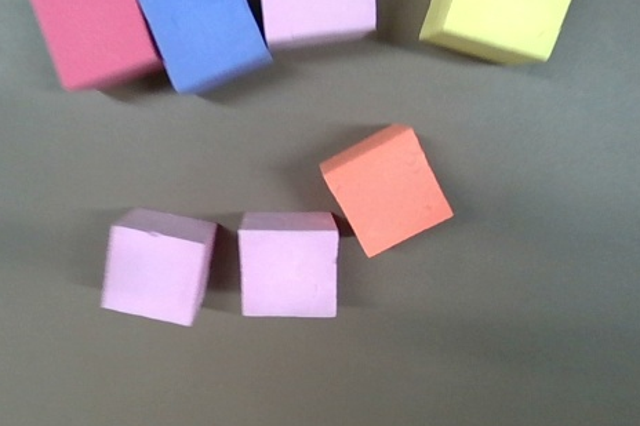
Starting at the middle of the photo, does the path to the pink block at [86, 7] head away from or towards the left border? Towards.
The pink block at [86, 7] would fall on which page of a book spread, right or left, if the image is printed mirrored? Right.
